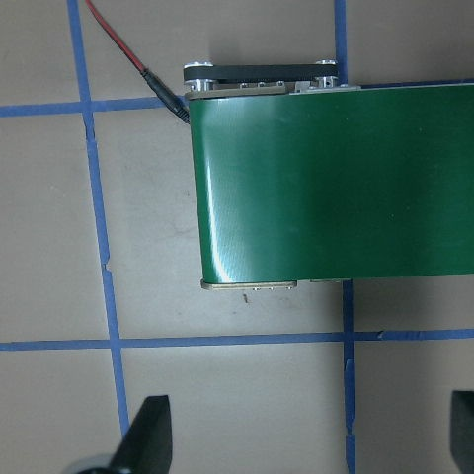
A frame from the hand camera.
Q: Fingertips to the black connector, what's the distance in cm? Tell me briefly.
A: My estimate: 33.6 centimeters.
